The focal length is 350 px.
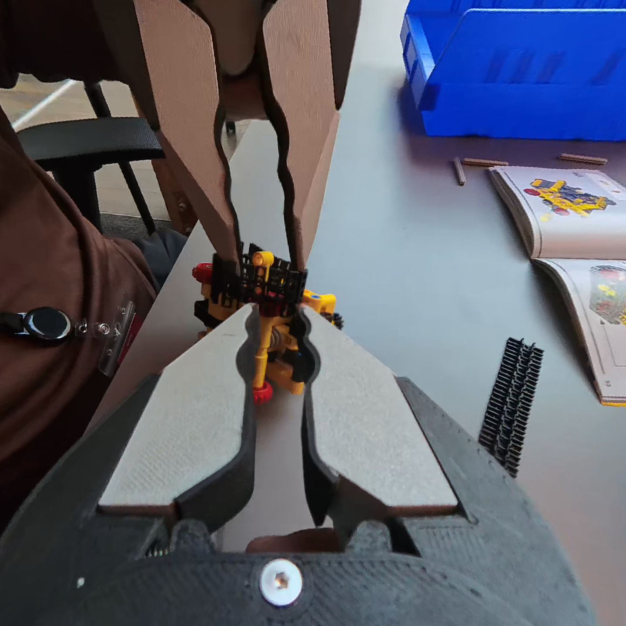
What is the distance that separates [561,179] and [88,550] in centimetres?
41.2

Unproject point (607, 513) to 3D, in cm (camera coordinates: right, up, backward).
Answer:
(14.2, -9.9, -17.9)

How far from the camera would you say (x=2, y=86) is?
0.995 ft

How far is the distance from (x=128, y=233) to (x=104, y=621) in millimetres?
1541

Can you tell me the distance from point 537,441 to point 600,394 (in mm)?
53

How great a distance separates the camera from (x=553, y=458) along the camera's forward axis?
7.64 inches

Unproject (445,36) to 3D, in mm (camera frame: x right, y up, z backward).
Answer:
(160, 343, -495)

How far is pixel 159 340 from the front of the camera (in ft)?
0.73

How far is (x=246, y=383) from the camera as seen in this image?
0.09 metres

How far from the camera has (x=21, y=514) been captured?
2.13 inches

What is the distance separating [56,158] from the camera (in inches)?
17.28

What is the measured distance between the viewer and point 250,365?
0.360 feet

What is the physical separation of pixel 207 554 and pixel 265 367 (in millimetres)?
118

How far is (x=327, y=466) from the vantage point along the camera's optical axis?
69mm

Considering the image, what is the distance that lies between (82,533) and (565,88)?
469mm

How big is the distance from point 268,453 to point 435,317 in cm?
14.5

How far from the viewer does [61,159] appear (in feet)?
1.45

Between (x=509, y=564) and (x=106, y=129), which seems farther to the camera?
(x=106, y=129)

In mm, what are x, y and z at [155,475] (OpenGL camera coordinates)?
(-31, -32, -63)

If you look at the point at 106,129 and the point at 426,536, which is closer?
the point at 426,536
